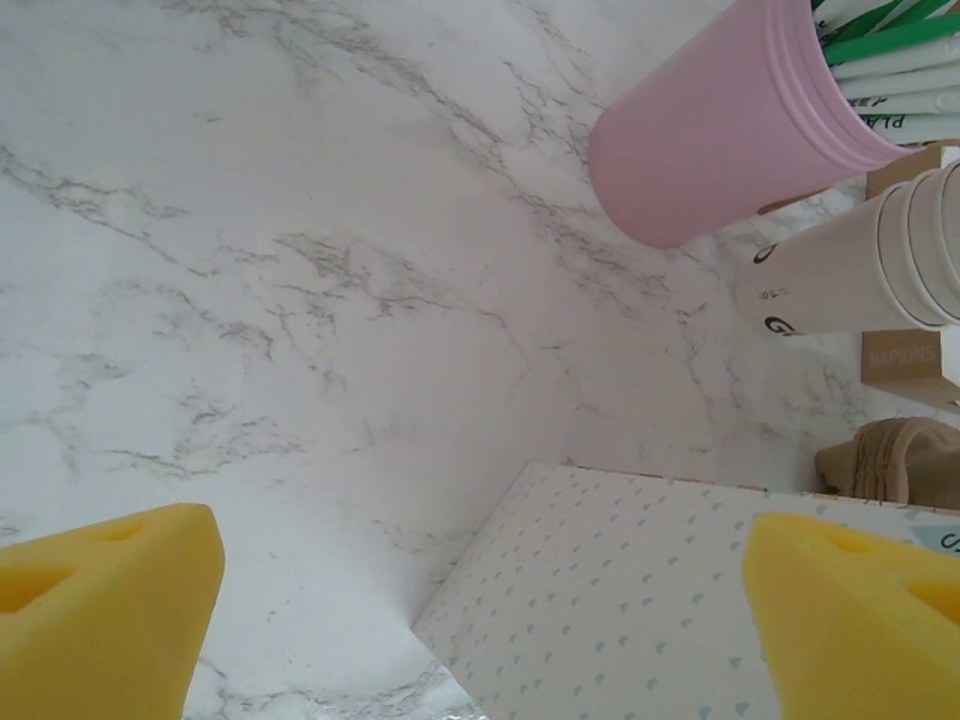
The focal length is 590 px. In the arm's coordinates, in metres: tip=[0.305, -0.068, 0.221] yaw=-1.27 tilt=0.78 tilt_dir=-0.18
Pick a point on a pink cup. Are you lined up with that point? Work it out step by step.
Pink cup: at (720, 135)
Going straight down, the gripper lands at: (302, 480)
Error right in the picture ≈ 0.179 m
Error up in the picture ≈ 0.176 m
Picture right, in the arm's axes = (cos(yaw), sin(yaw)) = (cos(-1.27), sin(-1.27)) = (0.296, -0.955)
Picture up, in the arm's axes = (-sin(yaw), cos(yaw)) = (0.955, 0.296)
Move = error right · picture right + error up · picture up = 0.179 · (0.296, -0.955) + 0.176 · (0.955, 0.296) = (0.221, -0.119) m
New position = tip + move = (0.305, -0.068) + (0.221, -0.119) = (0.526, -0.187) m
Length of the move = √(0.221² + (-0.119)²) = 0.251 m
Lined up (within 0.02 m)? 0.251 ≥ 0.02, so no
